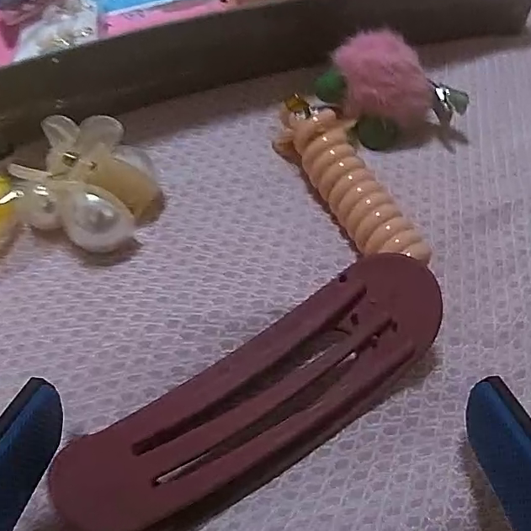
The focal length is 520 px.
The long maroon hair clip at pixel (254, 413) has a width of 3.2 cm.
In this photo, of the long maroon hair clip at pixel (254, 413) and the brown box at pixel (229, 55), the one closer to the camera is the long maroon hair clip.
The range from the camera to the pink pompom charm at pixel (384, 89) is 17.4 cm.
